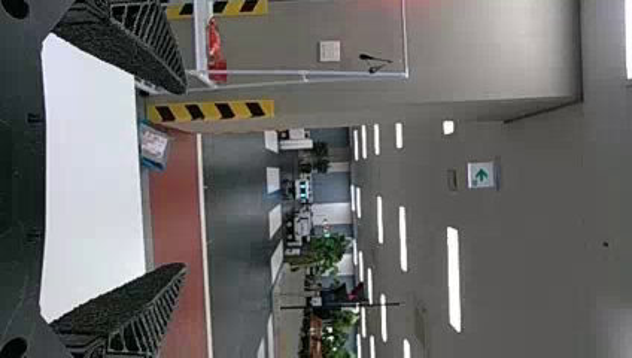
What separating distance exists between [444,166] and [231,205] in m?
2.737

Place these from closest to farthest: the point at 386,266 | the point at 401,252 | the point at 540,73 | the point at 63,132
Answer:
the point at 63,132 → the point at 540,73 → the point at 401,252 → the point at 386,266

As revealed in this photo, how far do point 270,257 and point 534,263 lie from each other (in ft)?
15.798

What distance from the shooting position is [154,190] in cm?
214.2

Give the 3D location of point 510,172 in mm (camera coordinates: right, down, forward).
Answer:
(1648, -45, 2722)

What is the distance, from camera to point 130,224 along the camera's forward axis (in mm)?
424

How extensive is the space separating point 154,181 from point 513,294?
300.9cm

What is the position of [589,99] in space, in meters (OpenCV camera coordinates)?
(1.629, -0.468, 1.905)

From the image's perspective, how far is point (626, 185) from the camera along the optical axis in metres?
1.702

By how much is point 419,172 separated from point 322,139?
638.1cm

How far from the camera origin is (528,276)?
8.360 ft

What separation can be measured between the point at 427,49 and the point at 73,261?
205.7 centimetres

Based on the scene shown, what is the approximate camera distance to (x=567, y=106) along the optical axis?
2067 millimetres

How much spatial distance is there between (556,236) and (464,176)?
1.455 metres

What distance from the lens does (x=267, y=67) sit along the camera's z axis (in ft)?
6.465

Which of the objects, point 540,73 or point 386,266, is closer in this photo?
point 540,73

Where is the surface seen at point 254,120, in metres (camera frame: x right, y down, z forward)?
(-0.410, -0.380, 2.136)

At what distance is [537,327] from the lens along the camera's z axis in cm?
246.6

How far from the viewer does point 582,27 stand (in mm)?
1926

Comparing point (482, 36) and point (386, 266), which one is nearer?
point (482, 36)

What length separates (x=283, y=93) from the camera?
77.54 inches

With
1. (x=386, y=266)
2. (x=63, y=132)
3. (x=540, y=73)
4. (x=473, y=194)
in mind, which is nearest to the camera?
(x=63, y=132)
